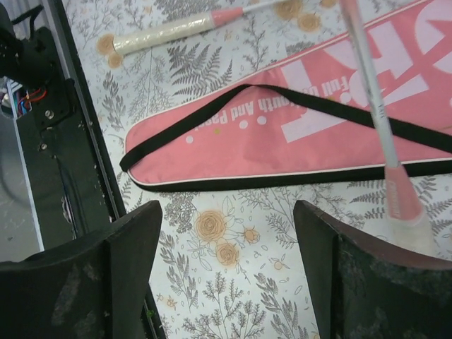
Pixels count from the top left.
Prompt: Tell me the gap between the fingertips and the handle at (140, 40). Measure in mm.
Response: 380 mm away.

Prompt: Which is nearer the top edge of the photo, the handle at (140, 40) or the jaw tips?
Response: The handle at (140, 40) is closer to the top edge than the jaw tips.

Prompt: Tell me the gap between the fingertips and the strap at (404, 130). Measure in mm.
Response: 265 mm away.

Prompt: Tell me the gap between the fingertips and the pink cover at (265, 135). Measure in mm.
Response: 217 mm away.

